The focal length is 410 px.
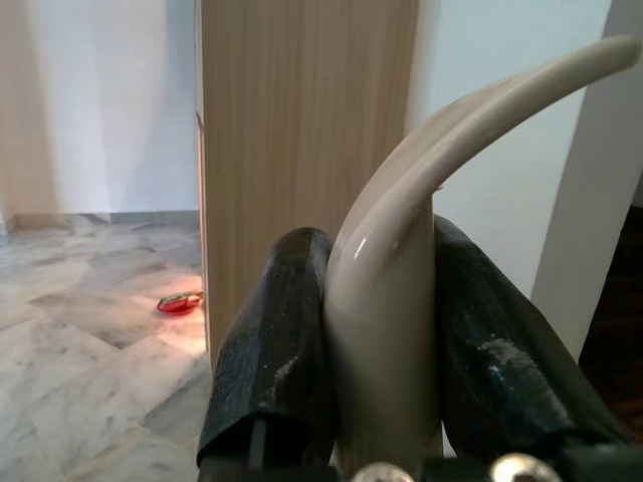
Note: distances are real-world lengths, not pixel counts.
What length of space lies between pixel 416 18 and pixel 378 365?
96.0 centimetres

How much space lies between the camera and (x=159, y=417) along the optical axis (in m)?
1.167

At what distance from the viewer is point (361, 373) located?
0.066 metres

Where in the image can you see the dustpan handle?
[403,301]

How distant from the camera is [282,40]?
0.820m

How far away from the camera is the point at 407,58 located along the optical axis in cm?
88.9

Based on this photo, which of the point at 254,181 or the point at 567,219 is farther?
the point at 254,181

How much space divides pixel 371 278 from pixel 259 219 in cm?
86.8

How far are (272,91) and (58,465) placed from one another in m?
1.020

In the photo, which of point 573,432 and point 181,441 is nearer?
point 573,432

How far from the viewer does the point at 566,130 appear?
544mm

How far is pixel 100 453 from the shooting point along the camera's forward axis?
1035 millimetres

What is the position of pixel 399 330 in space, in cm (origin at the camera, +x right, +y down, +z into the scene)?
(1.2, 1.5, 6.4)

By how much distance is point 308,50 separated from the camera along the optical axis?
83.5 centimetres

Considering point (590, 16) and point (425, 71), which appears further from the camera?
point (425, 71)

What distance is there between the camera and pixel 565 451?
0.083 meters

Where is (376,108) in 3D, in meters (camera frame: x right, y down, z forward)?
(0.121, -0.280, 0.898)

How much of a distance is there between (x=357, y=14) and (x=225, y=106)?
0.337m
